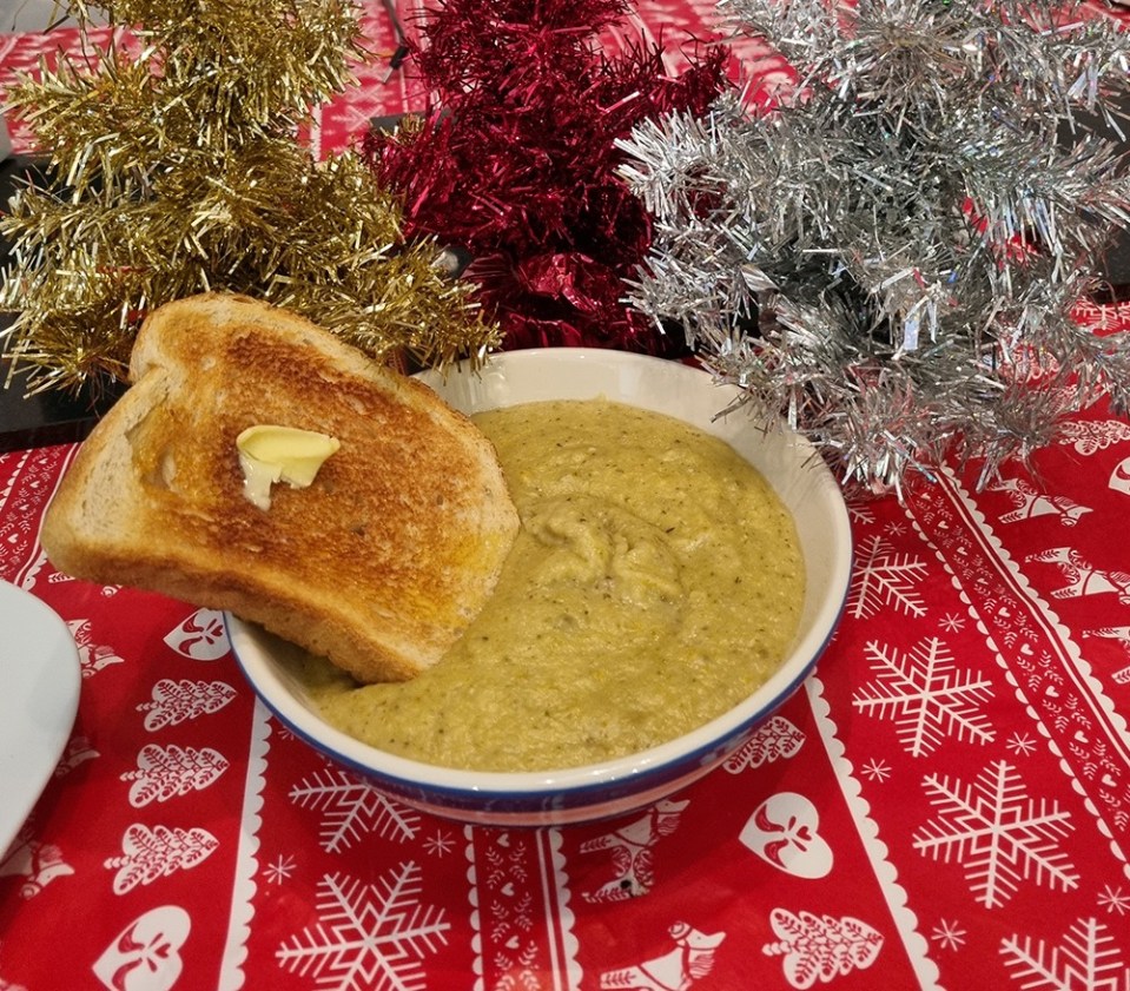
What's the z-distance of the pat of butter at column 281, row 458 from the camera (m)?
Somewhere near 0.342 m.
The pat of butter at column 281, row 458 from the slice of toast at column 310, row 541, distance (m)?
Around 0.024 m, point to point.
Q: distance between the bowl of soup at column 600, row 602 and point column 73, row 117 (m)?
Approximately 0.194 m.
